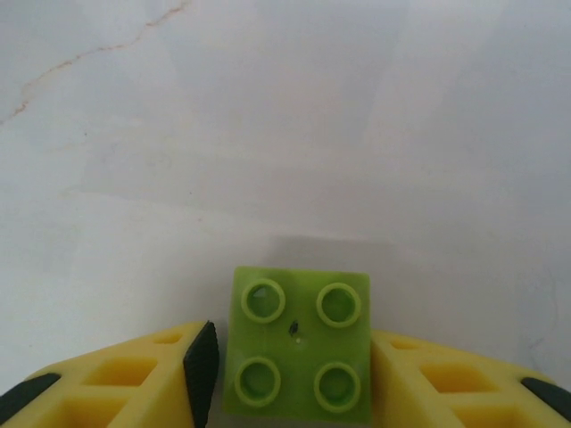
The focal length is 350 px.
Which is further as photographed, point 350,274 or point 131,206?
point 131,206

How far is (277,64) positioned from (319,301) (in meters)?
0.082

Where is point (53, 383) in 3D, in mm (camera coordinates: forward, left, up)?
(62, 41, -30)

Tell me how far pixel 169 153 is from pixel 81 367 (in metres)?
0.065

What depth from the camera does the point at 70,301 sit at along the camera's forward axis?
0.322 feet

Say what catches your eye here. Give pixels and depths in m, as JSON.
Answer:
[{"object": "loose lime-green four-stud lego brick", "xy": [300, 343], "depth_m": 0.079}]

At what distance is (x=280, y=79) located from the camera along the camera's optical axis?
0.118 metres

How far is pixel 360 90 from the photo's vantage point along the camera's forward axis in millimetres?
116

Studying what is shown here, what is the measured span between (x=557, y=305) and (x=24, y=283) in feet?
0.491

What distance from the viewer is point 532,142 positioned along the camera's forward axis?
0.359 feet

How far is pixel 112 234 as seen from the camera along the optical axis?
103mm

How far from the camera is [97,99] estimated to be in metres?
0.117

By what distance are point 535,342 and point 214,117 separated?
0.113m

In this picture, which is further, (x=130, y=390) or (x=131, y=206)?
(x=131, y=206)

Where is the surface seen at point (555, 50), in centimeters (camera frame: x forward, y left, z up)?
(11.9, -9.3, 5.6)

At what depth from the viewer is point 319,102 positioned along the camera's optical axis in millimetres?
115

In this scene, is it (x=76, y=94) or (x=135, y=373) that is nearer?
(x=135, y=373)

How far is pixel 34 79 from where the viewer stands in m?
0.119
